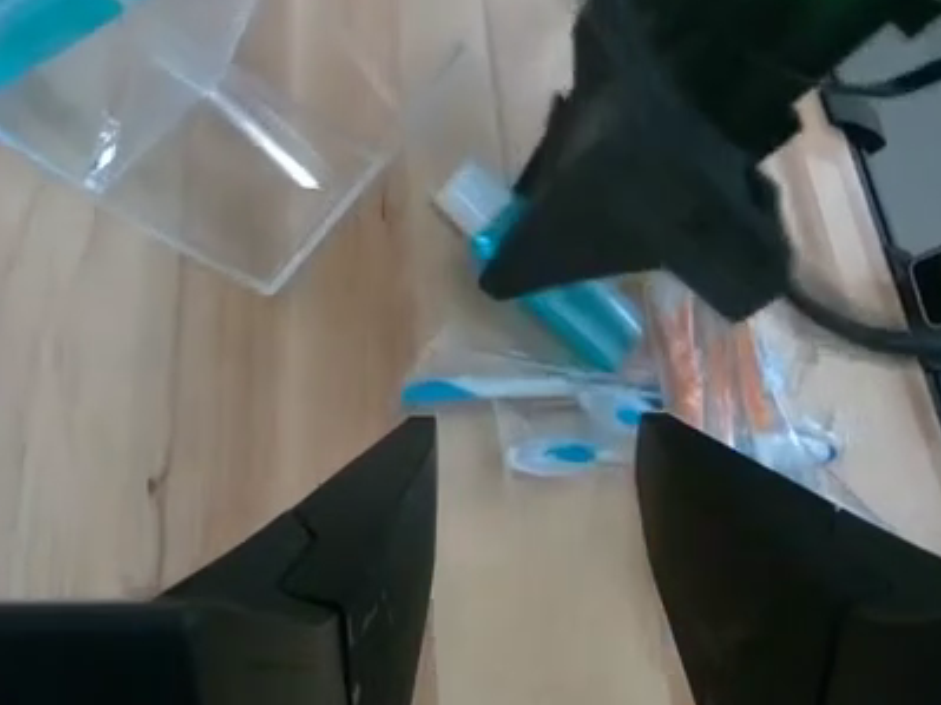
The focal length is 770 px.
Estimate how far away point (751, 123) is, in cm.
20.7
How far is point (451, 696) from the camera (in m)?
0.216
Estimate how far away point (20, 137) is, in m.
0.212
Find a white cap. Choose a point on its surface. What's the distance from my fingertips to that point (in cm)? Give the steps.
Where the fingertips would meet: at (547, 447), depth ≈ 11.0 cm
White cap: at (475, 196), depth ≈ 28.9 cm
Forward = object depth - fingertip depth = 28.9 - 11.0 = 17.9 cm
Right of the fingertips ≈ -1.1 cm
Down from the fingertips ≈ -6.3 cm
Distance = sqrt(forward^2 + right^2 + down^2) = sqrt(17.9^2 + (-1.1)^2 + (-6.3)^2) = 19.0 cm
